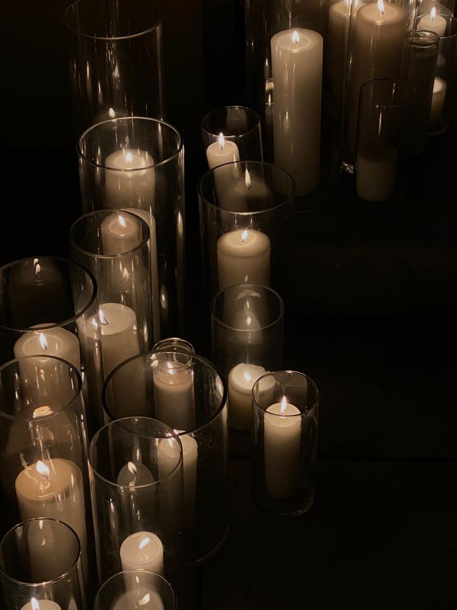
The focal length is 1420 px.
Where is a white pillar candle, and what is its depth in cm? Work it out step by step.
Position in the image: (297, 105)
Edges: (295, 29), (301, 194)
Apparent size = sqrt((301 - 295)**2 + (194 - 29)**2) = 165 px
Real size ~ 24.2 cm
Depth = focal length * real size / apparent size = 1420 * 24.2 / 165 = 208.3 cm
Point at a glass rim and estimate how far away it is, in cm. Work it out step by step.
Position in the image: (171, 353)
Edges: (107, 378), (227, 392)
Apparent size = sqrt((227 - 107)**2 + (392 - 378)**2) = 121 px
Real size ~ 14.2 cm
Depth = focal length * real size / apparent size = 1420 * 14.2 / 121 = 166.6 cm
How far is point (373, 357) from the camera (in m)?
2.007
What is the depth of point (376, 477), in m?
1.836
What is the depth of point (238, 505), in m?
1.799
